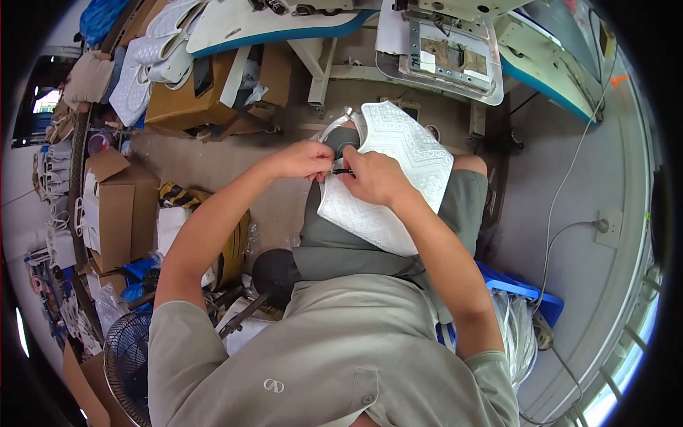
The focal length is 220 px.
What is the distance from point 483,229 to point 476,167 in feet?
1.634

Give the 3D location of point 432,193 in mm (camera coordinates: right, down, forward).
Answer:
(214, -58, 438)

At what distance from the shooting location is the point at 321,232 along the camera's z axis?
45.0 centimetres

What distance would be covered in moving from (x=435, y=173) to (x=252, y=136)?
104.7cm

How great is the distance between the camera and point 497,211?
86.0 cm

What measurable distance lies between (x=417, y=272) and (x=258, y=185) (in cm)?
33.7

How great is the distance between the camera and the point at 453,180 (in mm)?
458

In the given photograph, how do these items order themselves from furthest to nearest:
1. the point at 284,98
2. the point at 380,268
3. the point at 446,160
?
the point at 284,98, the point at 446,160, the point at 380,268

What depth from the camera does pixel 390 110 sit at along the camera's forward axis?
45.7 centimetres

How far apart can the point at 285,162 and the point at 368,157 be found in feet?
0.455

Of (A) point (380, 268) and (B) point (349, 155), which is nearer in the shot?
(B) point (349, 155)

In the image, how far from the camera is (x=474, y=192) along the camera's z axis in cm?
43.1

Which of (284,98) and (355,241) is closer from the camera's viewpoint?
(355,241)

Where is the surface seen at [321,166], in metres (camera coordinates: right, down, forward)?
(-0.020, -0.094, 0.383)

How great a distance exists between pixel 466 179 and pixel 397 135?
0.626 feet

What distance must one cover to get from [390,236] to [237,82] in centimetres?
63.9

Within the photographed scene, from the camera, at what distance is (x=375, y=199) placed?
338 mm

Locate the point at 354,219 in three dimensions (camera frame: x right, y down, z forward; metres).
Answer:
(0.041, -0.001, 0.419)

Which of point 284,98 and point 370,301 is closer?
point 370,301

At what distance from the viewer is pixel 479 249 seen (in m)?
0.808

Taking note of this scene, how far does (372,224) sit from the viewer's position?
16.52 inches

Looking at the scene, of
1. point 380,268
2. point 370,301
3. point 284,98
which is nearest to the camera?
point 370,301

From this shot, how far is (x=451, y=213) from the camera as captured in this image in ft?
1.432
